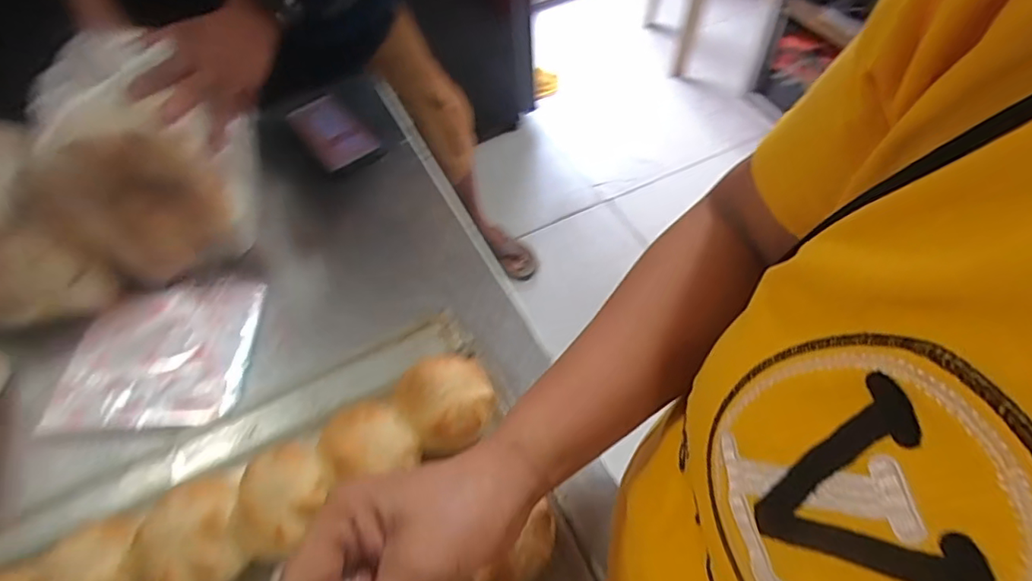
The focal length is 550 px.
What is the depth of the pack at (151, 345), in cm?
56.6
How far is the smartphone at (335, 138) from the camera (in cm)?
74.9
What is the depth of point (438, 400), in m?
0.426
